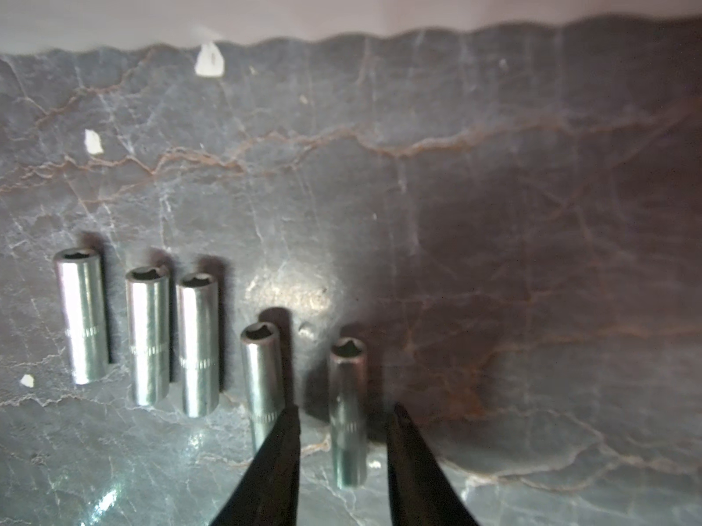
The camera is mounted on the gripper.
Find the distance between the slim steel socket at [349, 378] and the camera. Close to 9 cm.
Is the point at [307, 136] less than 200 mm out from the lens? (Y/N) Y
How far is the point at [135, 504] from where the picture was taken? Somewhere near 14 cm.
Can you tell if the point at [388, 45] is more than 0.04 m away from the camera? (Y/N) Y
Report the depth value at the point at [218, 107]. About 8 cm.
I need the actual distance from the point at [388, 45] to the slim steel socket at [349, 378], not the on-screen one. It comes to 8 cm.
